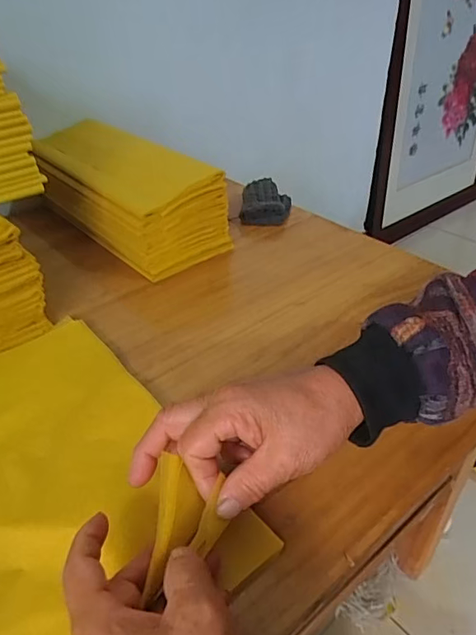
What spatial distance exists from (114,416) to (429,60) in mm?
1399

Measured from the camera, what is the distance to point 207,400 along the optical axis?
291 millimetres

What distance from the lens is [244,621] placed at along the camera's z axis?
25.7 centimetres

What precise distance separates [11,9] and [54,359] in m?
0.40

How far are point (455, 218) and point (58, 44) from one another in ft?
5.11

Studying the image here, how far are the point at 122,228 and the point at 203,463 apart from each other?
34.1 cm

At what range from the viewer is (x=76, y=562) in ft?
0.74

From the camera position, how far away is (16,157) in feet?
1.40

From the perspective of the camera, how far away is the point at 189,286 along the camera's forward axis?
53.3cm

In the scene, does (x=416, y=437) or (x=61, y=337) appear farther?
(x=61, y=337)

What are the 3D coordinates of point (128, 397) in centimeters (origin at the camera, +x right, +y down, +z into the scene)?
(-9.0, 6.5, 38.1)

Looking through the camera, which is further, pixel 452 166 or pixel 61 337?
pixel 452 166

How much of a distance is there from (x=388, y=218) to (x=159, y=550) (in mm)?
1445

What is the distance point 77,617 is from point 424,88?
1535 millimetres

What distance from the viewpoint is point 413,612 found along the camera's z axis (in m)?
0.67

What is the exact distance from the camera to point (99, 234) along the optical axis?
59.2cm

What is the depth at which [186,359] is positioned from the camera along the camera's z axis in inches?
16.90

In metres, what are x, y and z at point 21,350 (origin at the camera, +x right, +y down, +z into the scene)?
(-0.200, 0.030, 0.429)

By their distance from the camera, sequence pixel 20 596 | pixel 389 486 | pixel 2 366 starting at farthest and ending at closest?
pixel 2 366
pixel 389 486
pixel 20 596

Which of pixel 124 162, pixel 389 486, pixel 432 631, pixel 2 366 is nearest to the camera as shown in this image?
pixel 389 486

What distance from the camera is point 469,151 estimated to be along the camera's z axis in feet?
5.40

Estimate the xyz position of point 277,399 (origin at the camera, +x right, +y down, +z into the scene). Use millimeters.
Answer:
(23, 47, 267)

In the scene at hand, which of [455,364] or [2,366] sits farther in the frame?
[2,366]
